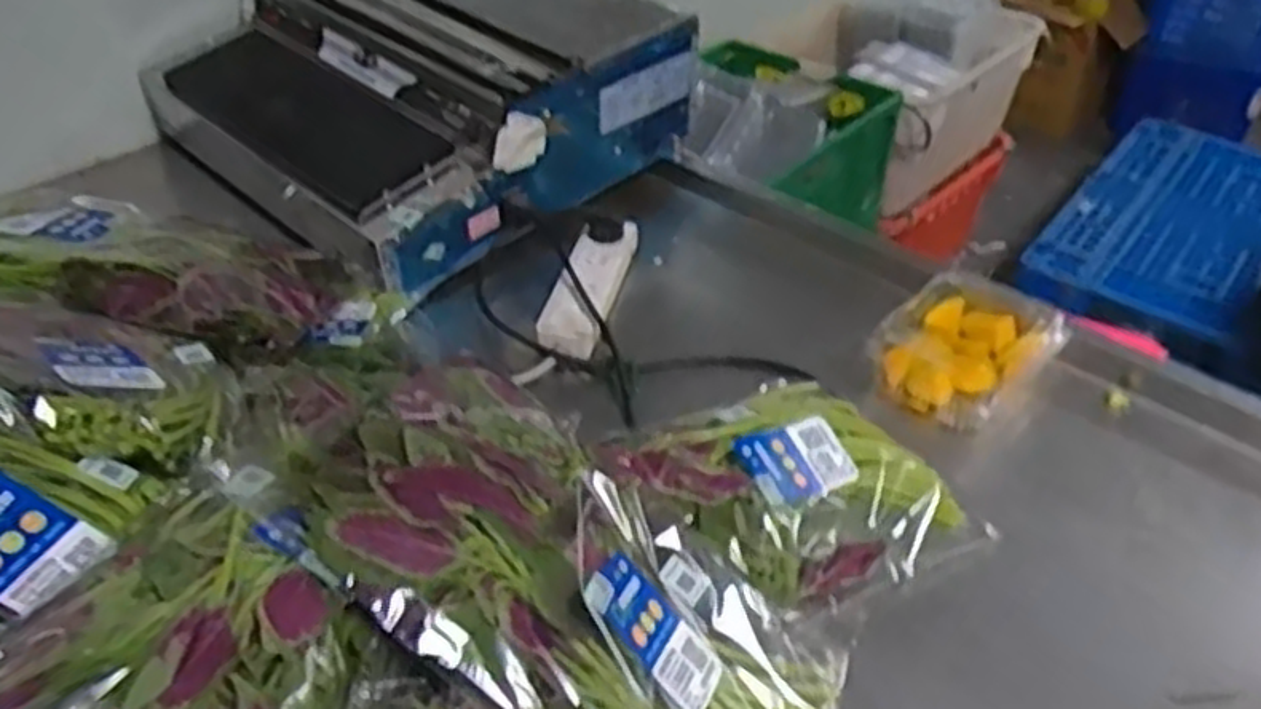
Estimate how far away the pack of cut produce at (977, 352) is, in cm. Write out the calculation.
Opposite edges: (883, 318), (1030, 386)
True size: about 15.3 cm
Apparent size = sqrt((1030 - 883)^2 + (386 - 318)^2) = 162 px
Focal length: about 1010 px
Depth = focal length * true size / apparent size = 1010 * 15.3 / 162 = 95.4 cm
